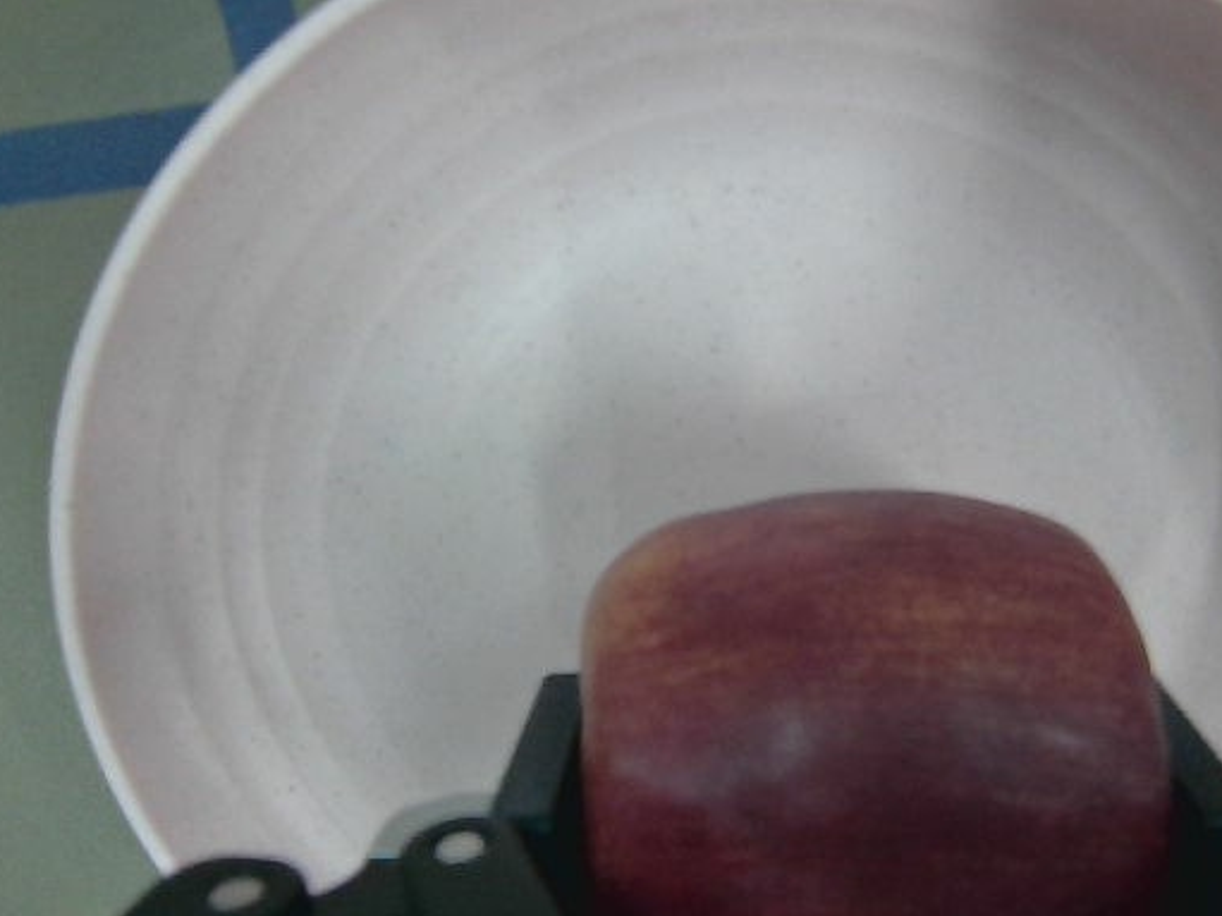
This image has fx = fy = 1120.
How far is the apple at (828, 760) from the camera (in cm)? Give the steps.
True size ≈ 6.3 cm
Opposite edges: (582, 760), (1168, 760)
Apparent size = 1168 − 582 = 586 px
Distance = focal length × true size / apparent size = 1120 × 6.3 / 586 = 12.0 cm
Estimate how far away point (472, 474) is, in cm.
16.6
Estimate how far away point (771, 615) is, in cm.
11.9
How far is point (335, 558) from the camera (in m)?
0.168
